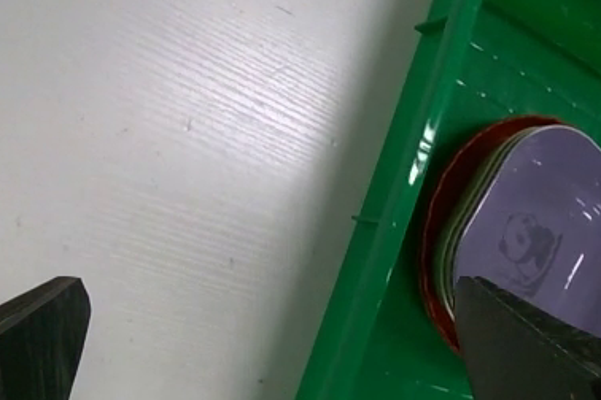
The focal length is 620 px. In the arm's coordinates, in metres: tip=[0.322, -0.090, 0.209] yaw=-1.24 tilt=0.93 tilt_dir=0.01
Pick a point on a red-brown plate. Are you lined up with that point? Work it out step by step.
Red-brown plate: at (434, 229)
Where the gripper would land if it went straight down: (137, 244)
Offset right in the picture: about 0.170 m
Offset up in the picture: about 0.006 m
Picture right, in the arm's axes = (cos(yaw), sin(yaw)) = (cos(-1.24), sin(-1.24)) = (0.325, -0.946)
Picture up, in the arm's axes = (-sin(yaw), cos(yaw)) = (0.946, 0.325)
Move = offset right * picture right + offset up * picture up = 0.170 * (0.325, -0.946) + 0.006 * (0.946, 0.325) = (0.061, -0.159) m
Goal = tip + move = (0.322, -0.090) + (0.061, -0.159) = (0.383, -0.249) m
Length of the move = sqrt(0.061^2 + (-0.159)^2) = 0.170 m
Lined up (within 0.02 m)? 0.170 >= 0.02, so no
